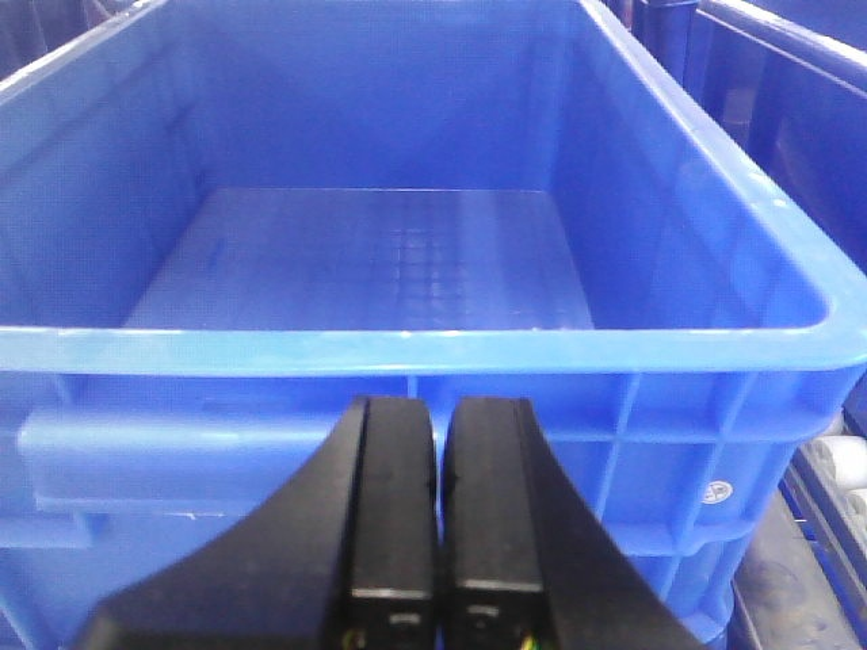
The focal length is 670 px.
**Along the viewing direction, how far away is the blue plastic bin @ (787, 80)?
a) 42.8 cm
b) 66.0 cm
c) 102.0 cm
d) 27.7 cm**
a

